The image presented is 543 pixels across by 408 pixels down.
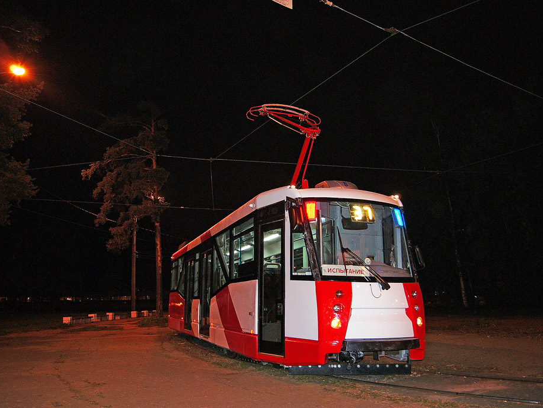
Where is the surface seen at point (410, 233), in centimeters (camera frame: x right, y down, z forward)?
(1147, 240, 4075)

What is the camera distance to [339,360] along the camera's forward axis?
26.0 ft

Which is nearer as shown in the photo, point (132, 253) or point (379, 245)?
point (379, 245)

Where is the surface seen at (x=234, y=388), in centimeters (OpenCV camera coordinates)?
(-58, 288, 772)

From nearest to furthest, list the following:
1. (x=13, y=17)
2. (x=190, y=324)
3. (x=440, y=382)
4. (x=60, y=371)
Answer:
1. (x=440, y=382)
2. (x=60, y=371)
3. (x=190, y=324)
4. (x=13, y=17)

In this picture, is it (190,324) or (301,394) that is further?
(190,324)

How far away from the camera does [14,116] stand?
19267 millimetres

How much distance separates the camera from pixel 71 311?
56714 mm

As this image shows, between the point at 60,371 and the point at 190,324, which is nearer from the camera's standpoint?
the point at 60,371

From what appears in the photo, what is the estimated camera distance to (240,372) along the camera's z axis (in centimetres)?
942

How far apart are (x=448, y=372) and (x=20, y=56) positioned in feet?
61.3

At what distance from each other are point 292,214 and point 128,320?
2830 centimetres

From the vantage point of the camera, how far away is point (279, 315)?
853 centimetres

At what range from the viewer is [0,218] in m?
20.2

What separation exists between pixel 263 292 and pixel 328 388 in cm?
217

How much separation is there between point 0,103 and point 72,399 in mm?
15174

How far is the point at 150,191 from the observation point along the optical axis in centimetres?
3310

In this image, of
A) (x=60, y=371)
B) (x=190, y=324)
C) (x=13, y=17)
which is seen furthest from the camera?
(x=13, y=17)

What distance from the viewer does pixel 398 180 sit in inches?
1469

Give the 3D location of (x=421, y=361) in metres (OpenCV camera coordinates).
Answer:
(3.08, 3.24, 10.16)

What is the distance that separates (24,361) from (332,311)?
8046 millimetres

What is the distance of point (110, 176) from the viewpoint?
32.6m

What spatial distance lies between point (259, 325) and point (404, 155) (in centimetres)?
3014
